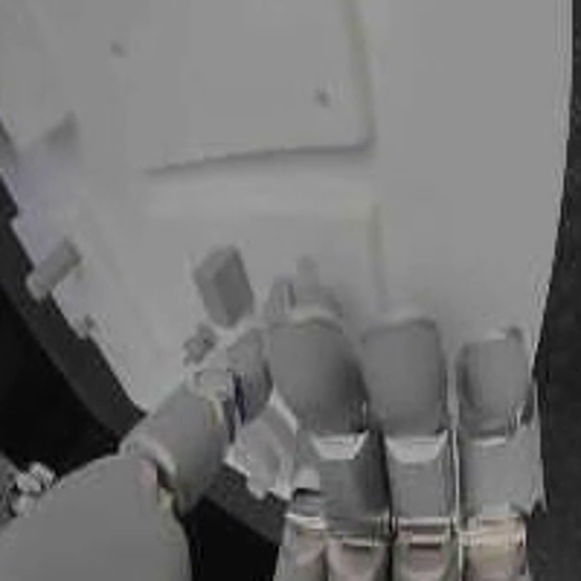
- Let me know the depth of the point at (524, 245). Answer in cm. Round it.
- About 10 cm.
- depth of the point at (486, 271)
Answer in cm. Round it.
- About 11 cm.
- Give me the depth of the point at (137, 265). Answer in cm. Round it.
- About 23 cm.
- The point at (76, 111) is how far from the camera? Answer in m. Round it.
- About 0.18 m.
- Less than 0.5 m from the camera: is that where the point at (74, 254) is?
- Yes.
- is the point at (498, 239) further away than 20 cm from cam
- No.
